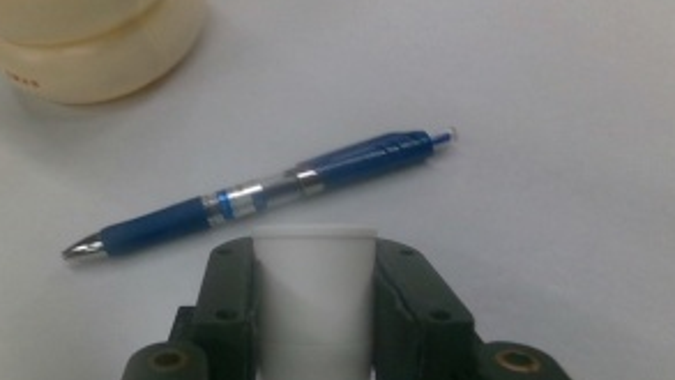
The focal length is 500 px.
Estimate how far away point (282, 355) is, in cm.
9.2
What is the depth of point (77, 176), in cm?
20.5
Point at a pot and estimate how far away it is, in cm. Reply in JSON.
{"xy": [79, 31], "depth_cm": 18.8}
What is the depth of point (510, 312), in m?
0.157
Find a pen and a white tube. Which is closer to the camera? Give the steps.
Pen: pixel (263, 199), depth ≈ 18.0 cm
White tube: pixel (314, 318), depth ≈ 9.1 cm
Comparison: 9.1 < 18.0
Answer: white tube
